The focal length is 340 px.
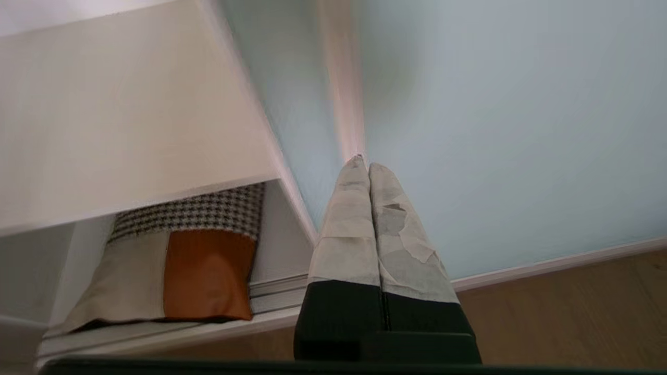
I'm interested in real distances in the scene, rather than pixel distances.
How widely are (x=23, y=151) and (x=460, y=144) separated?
641 mm

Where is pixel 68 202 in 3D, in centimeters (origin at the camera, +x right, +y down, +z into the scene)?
(-36.9, 1.8, 46.0)

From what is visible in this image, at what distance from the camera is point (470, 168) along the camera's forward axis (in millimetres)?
409

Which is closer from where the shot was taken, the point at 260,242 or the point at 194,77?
the point at 194,77

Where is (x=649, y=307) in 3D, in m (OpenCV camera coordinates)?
(0.779, 0.292, 0.820)

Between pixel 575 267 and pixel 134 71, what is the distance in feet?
3.65

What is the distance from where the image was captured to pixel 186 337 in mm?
796

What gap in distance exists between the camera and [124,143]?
505mm

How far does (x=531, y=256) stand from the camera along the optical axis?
752 mm

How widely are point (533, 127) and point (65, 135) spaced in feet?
2.18

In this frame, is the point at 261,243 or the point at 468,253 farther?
the point at 261,243

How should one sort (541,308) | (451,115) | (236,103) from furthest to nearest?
(541,308)
(236,103)
(451,115)

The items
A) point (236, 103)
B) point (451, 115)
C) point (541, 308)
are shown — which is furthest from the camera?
point (541, 308)

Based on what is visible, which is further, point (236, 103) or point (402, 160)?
point (236, 103)

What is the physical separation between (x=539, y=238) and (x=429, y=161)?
42.4cm

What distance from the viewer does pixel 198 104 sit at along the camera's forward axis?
53.0 cm

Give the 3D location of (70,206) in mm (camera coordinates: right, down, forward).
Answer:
(-363, 24, 456)

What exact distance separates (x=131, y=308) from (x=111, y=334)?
16.5 centimetres

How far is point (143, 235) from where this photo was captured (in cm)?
77.8

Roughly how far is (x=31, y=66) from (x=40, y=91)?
8.7 centimetres

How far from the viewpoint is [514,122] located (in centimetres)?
35.2

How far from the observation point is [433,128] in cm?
34.0

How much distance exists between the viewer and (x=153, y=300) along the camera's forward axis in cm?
72.1
